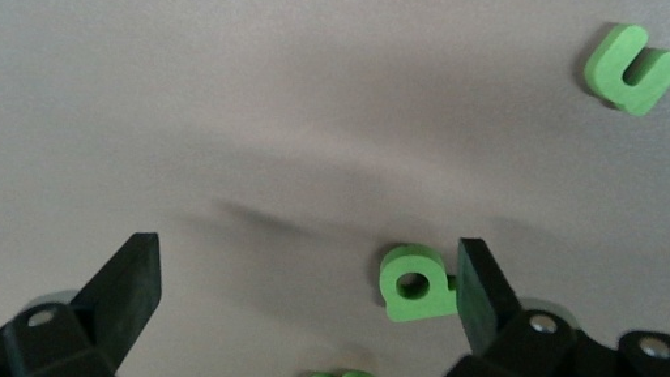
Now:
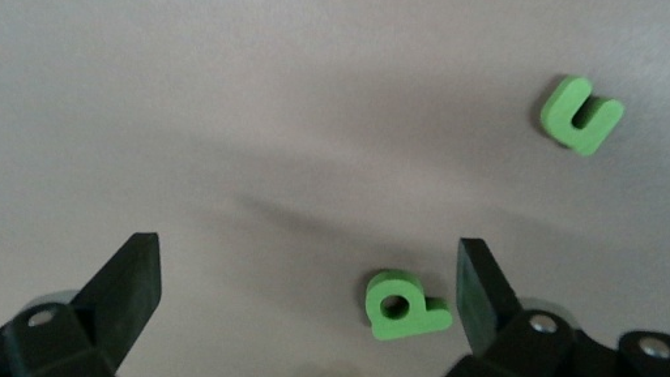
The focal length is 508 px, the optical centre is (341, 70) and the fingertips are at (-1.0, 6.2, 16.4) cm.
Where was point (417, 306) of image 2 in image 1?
[438, 285]
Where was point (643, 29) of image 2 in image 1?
out of view
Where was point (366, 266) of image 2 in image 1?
[380, 242]
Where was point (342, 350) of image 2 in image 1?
[353, 331]
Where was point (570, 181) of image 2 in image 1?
[615, 148]
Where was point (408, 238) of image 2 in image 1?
[428, 209]
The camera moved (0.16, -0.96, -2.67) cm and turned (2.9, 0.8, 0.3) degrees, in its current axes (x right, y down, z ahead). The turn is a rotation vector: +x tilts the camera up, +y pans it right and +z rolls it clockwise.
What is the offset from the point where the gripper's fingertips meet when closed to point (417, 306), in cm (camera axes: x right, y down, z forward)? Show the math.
Same point in image 1: (438, 285)
Lens distortion: small
Without the rotation = (438, 285) rotated by (-2.9, -0.8, -0.3) degrees = (434, 315)
Disparity in x = 434 - 417 = 17 px
Pixels from centre = 434 - 341 = 93 px
Depth = (focal length × move right - pixels from centre × move ahead) / disparity = (508 × 0.16 - 93 × (-2.67)) / 17 = (81.28 - (-248.31)) / 17 = 329.59 / 17 = 19.4 cm
Right of the camera = (x - centre x) × depth / focal length = (417 - 341) × 19.4 / 508 = 2.9 cm
Down from the camera = (y - centre y) × depth / focal length = (306 - 70) × 19.4 / 508 = 9.0 cm
From the fingertips = (right, down, depth) - fingertips = (2.9, 9.0, 19.4) - (-1.0, 6.2, 16.4) = (3.9, 2.8, 3.0) cm
Between the fingers? no
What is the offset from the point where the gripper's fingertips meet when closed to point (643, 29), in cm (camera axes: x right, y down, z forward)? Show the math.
Same point in image 1: out of view, so can't triangulate
Depth by eye ≈ 19.2 cm
Right of the camera = (x - centre x) × depth / focal length = (643 - 341) × 19.2 / 508 = 11.4 cm
Down from the camera = (y - centre y) × depth / focal length = (29 - 70) × 19.2 / 508 = -1.5 cm
From the fingertips = (right, down, depth) - fingertips = (11.4, -1.5, 19.2) - (-1.0, 6.2, 16.4) = (12.4, -7.7, 2.8) cm
Between the fingers? no
